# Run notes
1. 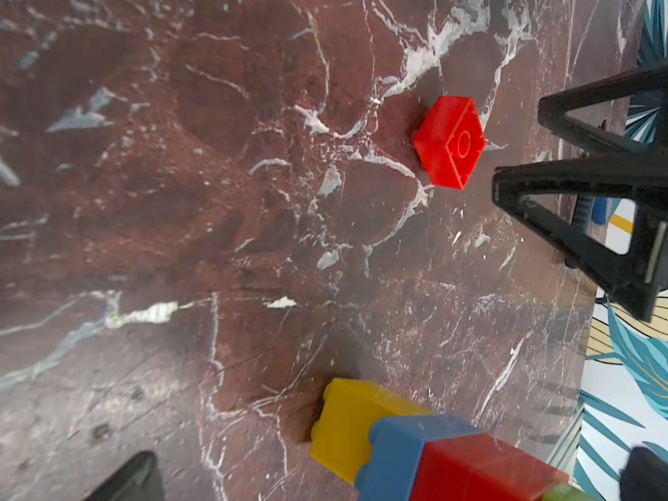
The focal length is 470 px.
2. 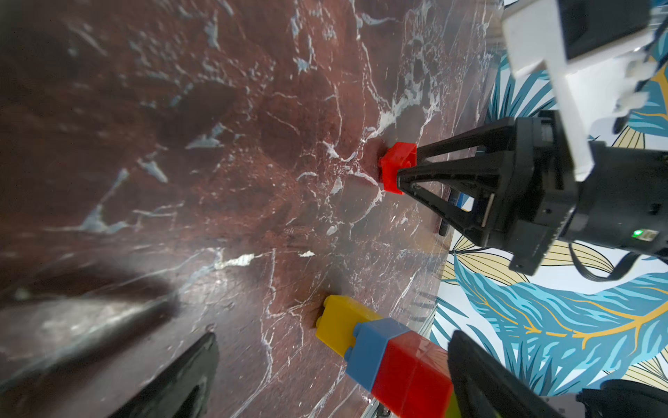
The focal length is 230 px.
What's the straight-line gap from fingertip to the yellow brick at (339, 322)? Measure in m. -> 0.090 m
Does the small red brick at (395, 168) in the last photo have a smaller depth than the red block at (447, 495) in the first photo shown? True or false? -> false
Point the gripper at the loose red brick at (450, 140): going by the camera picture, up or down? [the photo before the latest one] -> up
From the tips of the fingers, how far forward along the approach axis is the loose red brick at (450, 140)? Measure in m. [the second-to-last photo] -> 0.154 m
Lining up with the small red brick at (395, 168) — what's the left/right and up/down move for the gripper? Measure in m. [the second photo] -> right: 0.053 m; up: 0.026 m
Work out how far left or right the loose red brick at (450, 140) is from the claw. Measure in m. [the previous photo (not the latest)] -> right: 0.029 m
